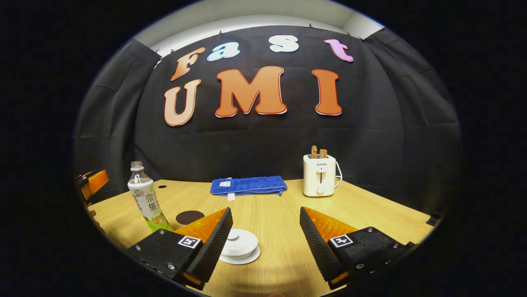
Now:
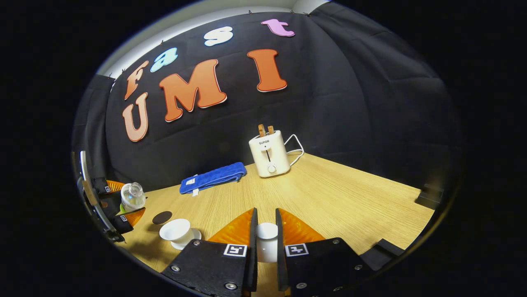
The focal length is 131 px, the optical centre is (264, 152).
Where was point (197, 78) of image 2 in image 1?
[260, 82]
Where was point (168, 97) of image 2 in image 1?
[224, 92]
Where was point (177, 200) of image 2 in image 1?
[207, 201]
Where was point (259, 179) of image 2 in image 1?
[303, 197]
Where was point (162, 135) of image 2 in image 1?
[205, 128]
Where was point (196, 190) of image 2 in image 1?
[231, 195]
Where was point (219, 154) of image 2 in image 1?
[262, 163]
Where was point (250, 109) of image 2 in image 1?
[305, 127]
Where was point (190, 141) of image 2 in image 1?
[235, 143]
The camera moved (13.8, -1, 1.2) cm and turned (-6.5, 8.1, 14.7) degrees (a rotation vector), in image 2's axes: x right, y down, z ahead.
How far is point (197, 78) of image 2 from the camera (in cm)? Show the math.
Match in image 1: (260, 82)
Lens distortion: too large to triangulate
Depth by eye ≈ 52.6 cm
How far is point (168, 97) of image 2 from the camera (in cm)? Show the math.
Match in image 1: (224, 92)
Lens distortion: too large to triangulate
Depth by eye ≈ 52.0 cm
